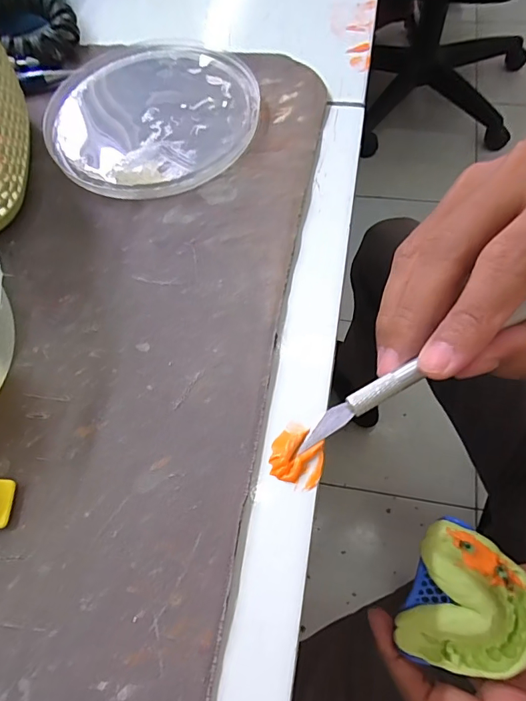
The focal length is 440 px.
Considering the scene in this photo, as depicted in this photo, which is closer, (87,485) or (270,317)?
(87,485)

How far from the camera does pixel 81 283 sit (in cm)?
18.8

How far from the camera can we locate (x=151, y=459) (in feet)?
0.496

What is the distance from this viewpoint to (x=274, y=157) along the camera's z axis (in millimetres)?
214

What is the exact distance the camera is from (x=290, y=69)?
0.240 metres

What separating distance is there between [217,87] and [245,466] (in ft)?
0.631

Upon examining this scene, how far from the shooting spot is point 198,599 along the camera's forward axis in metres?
0.129

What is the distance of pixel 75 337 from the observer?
0.176m

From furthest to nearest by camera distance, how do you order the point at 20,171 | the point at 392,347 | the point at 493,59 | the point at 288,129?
1. the point at 493,59
2. the point at 288,129
3. the point at 20,171
4. the point at 392,347

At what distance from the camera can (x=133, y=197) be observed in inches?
8.12

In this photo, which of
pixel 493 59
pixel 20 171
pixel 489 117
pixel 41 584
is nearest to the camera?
pixel 41 584

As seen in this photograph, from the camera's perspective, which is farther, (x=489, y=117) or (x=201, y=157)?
(x=489, y=117)

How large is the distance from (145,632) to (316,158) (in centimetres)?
20.5

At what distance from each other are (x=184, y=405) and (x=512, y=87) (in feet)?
5.986

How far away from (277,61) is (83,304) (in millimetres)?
166

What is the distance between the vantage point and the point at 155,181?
0.675 ft

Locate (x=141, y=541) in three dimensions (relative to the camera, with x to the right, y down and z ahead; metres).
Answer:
(-0.040, 0.063, 0.139)

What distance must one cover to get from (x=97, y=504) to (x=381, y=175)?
136.7 cm

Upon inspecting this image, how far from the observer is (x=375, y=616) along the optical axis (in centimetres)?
22.6

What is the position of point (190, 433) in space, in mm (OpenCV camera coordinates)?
(-26, 30, 154)

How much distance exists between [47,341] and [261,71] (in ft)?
0.584

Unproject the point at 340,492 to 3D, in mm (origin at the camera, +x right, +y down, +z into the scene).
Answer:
(159, 294, 887)
